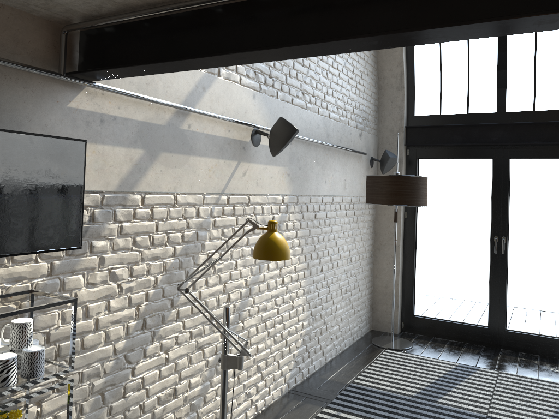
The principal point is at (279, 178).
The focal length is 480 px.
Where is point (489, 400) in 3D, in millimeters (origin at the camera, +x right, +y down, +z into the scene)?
(1820, 1927, 4189)

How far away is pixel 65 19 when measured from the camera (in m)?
2.11

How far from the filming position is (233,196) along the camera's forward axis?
3429mm

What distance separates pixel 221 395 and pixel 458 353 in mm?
3830

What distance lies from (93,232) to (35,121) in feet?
1.97

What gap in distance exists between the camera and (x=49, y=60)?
2.14m

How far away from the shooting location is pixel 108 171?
2439 mm

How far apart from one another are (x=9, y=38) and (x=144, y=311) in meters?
1.53

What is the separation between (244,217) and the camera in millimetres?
3551

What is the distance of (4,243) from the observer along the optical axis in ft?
5.21

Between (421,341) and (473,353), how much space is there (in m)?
0.60

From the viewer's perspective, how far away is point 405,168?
627 centimetres

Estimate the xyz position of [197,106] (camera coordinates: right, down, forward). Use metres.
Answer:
(-0.52, -0.46, 3.05)

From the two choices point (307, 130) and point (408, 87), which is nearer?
point (307, 130)

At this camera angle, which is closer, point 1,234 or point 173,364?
point 1,234

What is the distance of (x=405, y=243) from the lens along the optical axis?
6228 millimetres

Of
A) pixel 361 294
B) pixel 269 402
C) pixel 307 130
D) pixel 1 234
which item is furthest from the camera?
pixel 361 294

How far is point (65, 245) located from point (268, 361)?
2.54m

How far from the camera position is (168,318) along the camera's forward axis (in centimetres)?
285

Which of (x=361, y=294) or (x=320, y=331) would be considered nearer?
(x=320, y=331)

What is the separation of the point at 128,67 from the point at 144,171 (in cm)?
77

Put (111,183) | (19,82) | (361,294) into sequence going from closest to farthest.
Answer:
(19,82) < (111,183) < (361,294)

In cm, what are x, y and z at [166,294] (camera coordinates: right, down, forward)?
(-66, 68, 283)
